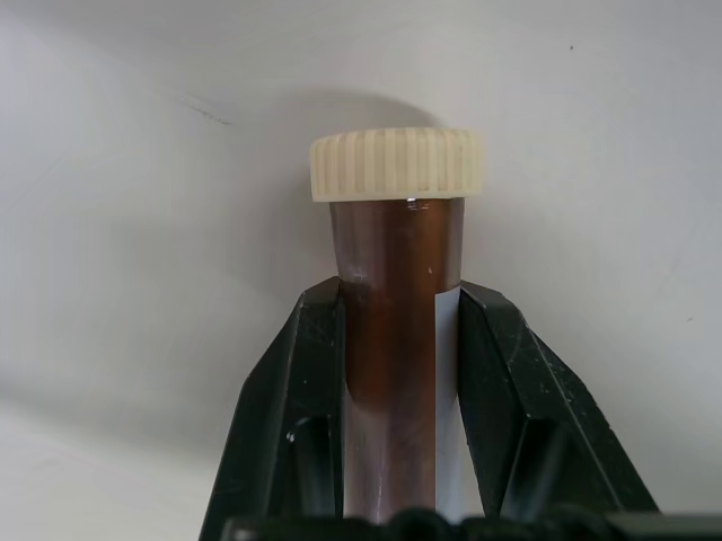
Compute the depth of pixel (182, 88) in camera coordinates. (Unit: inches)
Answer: Pixel (182, 88) sits about 3.9 in away.
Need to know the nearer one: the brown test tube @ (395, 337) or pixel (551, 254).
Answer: That's the brown test tube @ (395, 337).
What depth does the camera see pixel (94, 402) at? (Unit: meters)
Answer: About 0.115 m from the camera.
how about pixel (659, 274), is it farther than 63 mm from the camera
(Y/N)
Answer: Y.
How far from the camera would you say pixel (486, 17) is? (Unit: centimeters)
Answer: It's about 9.2 cm away.
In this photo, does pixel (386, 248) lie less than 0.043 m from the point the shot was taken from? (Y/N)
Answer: N.
